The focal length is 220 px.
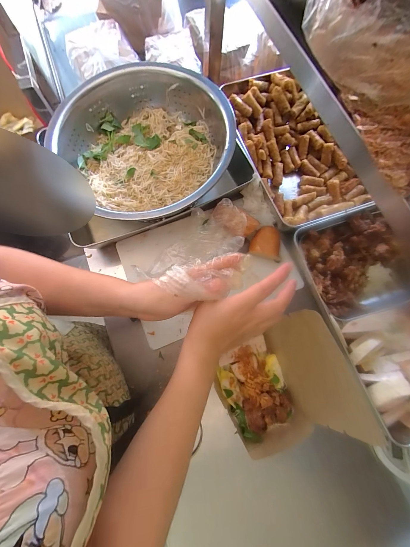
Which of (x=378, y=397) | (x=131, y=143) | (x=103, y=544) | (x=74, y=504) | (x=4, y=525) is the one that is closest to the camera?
(x=4, y=525)

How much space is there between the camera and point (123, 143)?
533 millimetres

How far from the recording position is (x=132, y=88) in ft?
1.657

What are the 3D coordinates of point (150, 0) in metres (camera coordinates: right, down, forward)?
(-0.139, -0.699, 0.571)

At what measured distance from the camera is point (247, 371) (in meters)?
0.400

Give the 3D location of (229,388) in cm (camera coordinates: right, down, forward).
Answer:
(4.6, 21.1, 40.9)

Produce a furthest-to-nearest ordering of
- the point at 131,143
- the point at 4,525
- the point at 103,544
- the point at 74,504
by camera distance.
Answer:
1. the point at 131,143
2. the point at 103,544
3. the point at 74,504
4. the point at 4,525

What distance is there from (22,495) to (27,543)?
0.023 meters

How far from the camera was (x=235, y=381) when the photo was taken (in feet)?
1.381

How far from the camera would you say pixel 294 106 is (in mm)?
558

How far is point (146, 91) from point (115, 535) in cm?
72.6

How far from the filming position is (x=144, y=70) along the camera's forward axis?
0.478m

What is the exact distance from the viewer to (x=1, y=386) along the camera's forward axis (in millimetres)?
167

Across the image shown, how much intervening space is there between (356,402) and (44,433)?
0.441 m

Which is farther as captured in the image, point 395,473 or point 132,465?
point 395,473

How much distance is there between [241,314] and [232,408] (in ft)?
0.801

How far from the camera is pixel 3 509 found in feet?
0.418

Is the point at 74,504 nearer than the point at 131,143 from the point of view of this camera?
Yes

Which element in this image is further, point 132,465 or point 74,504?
point 132,465

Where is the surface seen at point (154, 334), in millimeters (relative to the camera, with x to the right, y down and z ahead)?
(-102, 124, 448)

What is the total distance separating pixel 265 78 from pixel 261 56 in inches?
7.37

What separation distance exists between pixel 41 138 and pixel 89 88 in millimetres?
150

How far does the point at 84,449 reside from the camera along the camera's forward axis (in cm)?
18.2
